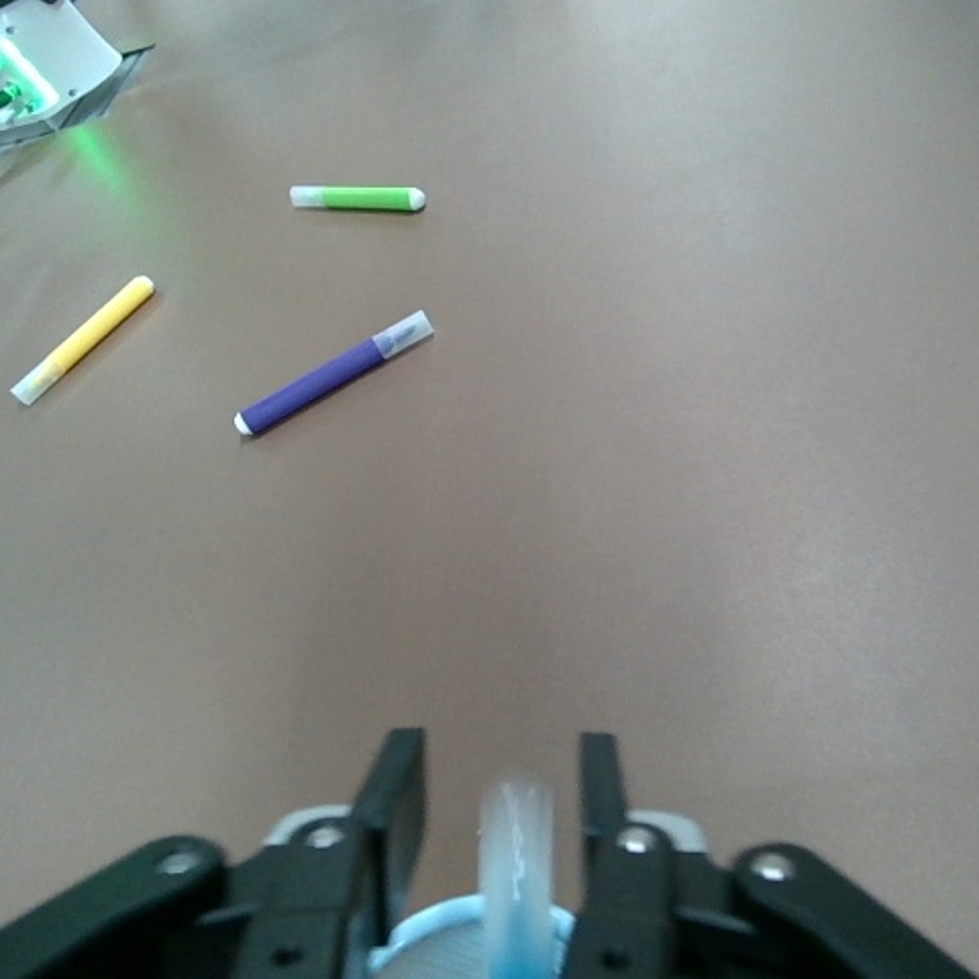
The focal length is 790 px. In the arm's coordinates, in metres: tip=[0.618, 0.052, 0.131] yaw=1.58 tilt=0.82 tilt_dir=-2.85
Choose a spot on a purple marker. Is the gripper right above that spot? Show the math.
Purple marker: pixel (410, 331)
Where the gripper would land: (637, 902)
Gap right in the image ≈ -0.115 m
Gap up in the image ≈ 0.322 m
Image right, in the arm's axes = (cos(yaw), sin(yaw)) = (cos(1.58), sin(1.58)) = (-0.009, 1.000)
Image up, in the arm's axes = (-sin(yaw), cos(yaw)) = (-1.000, -0.009)
Move = gap right × image right + gap up × image up = -0.115 × (-0.009, 1.000) + 0.322 × (-1.000, -0.009) = (-0.321, -0.118) m
Target = tip + move = (0.618, 0.052) + (-0.321, -0.118) = (0.297, -0.066) m
Length of the move = √((-0.321)² + (-0.118)²) = 0.342 m
Lined up (within 0.02 m)? 0.342 ≥ 0.02, so no
